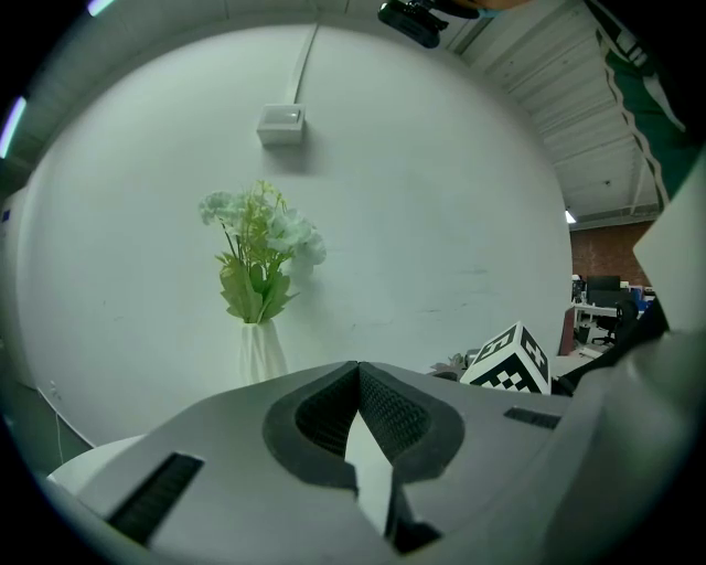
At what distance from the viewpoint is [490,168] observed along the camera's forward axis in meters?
0.43

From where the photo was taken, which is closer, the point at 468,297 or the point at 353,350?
the point at 353,350

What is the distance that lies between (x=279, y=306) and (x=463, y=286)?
1.373 feet

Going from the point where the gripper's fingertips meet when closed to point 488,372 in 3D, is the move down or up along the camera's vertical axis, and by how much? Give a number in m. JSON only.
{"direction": "down", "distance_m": 0.032}

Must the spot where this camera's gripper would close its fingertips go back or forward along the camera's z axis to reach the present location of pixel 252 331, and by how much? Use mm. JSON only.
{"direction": "forward", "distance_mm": 62}

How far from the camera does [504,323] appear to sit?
0.44 meters

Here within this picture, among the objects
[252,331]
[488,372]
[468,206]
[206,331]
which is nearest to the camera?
[488,372]

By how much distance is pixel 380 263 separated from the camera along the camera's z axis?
0.33m

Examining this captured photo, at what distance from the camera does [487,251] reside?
0.41m

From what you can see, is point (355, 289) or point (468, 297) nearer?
point (355, 289)

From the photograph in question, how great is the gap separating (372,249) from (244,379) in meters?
0.29

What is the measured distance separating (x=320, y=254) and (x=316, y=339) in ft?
0.63

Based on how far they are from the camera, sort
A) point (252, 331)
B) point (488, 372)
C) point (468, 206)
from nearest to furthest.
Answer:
point (488, 372) < point (252, 331) < point (468, 206)

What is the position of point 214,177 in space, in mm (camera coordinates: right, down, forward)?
(-284, -206, 244)

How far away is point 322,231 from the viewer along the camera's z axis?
30.1 centimetres

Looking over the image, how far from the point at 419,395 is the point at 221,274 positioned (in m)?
0.22

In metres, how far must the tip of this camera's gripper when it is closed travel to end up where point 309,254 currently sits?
0.11

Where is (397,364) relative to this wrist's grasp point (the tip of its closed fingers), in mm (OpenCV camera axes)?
(86, 137, 232)

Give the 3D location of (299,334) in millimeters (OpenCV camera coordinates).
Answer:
(-104, 103, 292)

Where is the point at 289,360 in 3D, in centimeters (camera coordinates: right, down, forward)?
(-12.5, 15.4, 28.6)

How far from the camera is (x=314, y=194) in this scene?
11.62 inches

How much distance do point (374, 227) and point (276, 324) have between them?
264mm

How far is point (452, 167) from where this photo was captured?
0.38 m

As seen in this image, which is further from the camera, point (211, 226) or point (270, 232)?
point (211, 226)

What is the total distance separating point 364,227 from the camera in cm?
32.0

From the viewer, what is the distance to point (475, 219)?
1.305 feet

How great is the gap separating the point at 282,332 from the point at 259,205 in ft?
0.75
